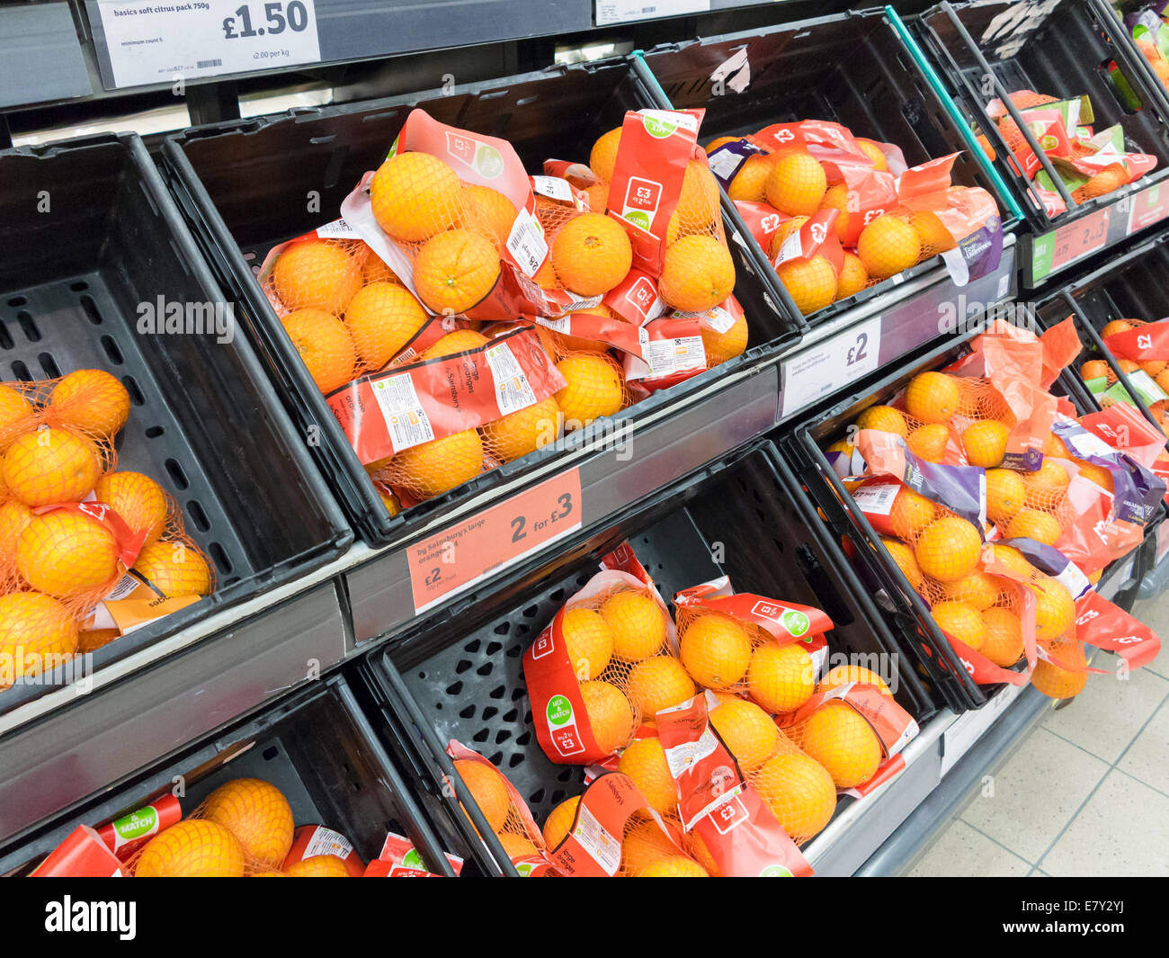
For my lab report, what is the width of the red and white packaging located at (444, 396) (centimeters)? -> 5.4
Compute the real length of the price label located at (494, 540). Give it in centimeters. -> 14.3
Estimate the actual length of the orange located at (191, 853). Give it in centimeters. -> 7.1
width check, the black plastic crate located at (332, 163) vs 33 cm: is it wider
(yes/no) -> yes
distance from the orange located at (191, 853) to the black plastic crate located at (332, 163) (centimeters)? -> 53.5
